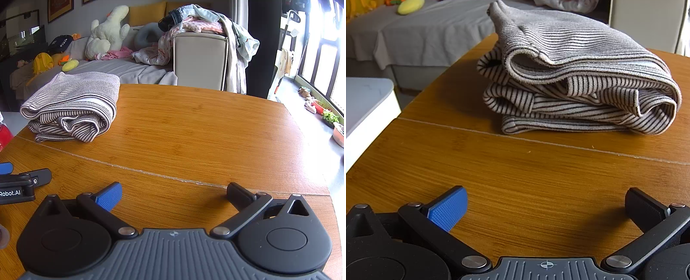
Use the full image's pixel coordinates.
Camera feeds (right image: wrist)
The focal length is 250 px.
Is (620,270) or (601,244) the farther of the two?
(601,244)

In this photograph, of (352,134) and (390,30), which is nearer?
(352,134)

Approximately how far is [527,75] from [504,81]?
0.027 metres

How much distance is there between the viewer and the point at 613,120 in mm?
190

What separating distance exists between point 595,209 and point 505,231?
5.9 cm

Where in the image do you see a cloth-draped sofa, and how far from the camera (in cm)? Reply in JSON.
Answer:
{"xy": [414, 25], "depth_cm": 96.4}

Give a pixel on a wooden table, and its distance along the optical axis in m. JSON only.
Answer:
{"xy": [578, 176], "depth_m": 0.171}

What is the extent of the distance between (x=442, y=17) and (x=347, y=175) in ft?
3.189

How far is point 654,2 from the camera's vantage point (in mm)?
570

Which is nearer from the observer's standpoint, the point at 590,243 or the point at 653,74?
the point at 590,243

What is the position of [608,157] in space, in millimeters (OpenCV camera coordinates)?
(70, 14, 183)

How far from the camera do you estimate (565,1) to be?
0.792m

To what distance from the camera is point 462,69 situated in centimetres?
31.7

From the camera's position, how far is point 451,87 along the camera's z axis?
28.1 centimetres

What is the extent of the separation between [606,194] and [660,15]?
704mm

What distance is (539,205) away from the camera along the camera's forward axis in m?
0.156

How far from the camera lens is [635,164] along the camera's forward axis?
17.5 centimetres

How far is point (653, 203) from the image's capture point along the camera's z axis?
0.102 meters

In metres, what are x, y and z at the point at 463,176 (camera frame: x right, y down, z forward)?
(-0.041, 0.027, 0.179)
